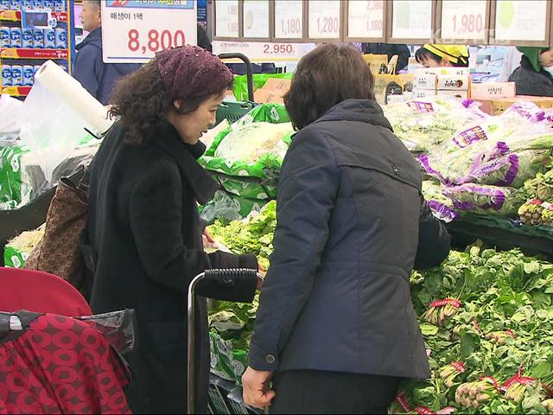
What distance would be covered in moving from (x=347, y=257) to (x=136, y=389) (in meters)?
1.10

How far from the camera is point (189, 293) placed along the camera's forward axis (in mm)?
2706

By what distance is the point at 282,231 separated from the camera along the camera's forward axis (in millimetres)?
2455

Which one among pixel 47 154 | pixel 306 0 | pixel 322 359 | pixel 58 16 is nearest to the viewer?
pixel 322 359

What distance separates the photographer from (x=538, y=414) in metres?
2.45

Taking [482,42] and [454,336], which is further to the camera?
[482,42]

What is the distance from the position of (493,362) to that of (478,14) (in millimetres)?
3356

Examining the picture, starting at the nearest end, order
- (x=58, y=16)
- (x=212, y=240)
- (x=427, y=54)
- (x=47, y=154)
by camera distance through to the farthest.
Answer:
1. (x=212, y=240)
2. (x=47, y=154)
3. (x=427, y=54)
4. (x=58, y=16)

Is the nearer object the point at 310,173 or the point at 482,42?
the point at 310,173

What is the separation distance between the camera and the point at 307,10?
6568 millimetres

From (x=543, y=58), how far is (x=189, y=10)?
4166mm

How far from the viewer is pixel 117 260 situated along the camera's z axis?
9.45 ft

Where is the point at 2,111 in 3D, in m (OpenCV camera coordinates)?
(-1.89, -0.66, 5.63)

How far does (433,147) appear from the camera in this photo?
12.9 ft

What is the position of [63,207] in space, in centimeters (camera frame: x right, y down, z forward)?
(-86, 0, 328)

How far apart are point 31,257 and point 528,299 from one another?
6.52ft

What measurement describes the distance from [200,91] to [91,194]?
2.19 ft

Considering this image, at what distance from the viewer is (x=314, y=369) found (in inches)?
95.0

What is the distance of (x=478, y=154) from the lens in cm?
356

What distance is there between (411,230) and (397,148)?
0.89ft

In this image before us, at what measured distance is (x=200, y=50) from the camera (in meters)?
2.85

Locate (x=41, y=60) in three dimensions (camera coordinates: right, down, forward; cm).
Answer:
(-329, -205, 1144)

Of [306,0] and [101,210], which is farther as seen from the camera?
[306,0]
